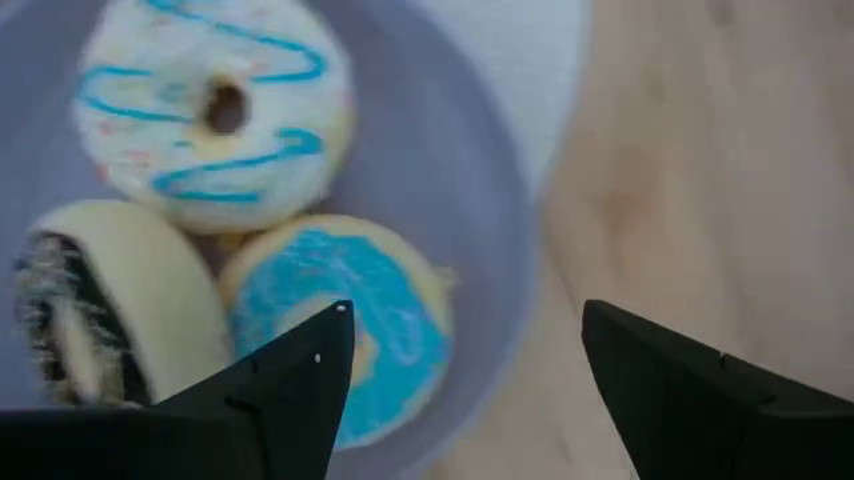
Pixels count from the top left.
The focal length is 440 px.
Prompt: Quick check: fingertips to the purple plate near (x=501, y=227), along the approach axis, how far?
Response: Approx. 4.9 cm.

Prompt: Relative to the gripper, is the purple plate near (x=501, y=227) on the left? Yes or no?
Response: No.

